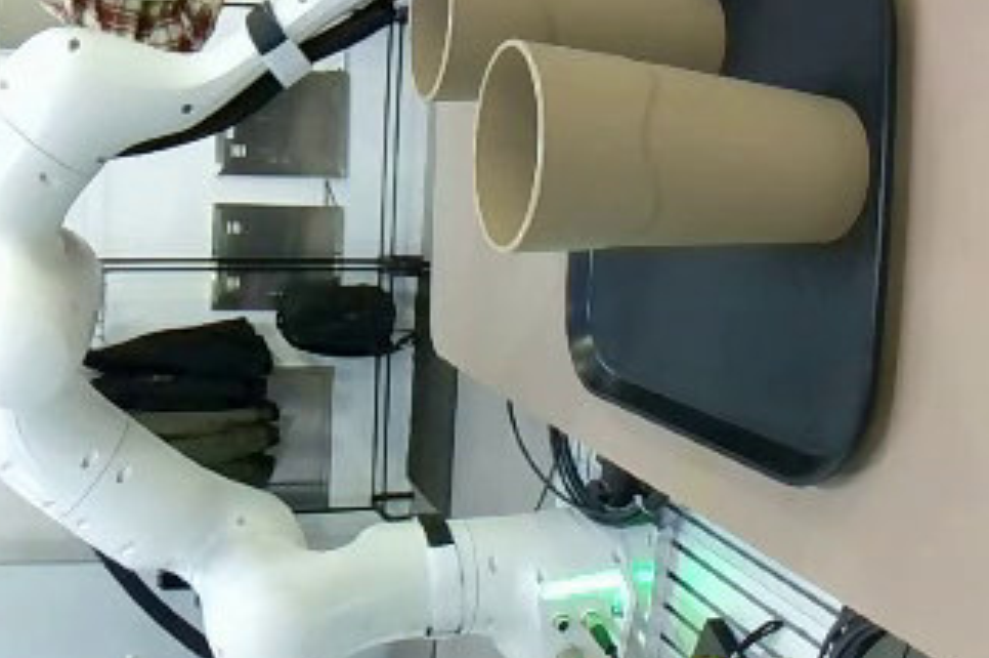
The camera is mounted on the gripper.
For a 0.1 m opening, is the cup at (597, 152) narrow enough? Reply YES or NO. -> YES
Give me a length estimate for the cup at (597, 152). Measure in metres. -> approx. 0.172 m
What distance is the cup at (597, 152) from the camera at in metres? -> approx. 0.407 m
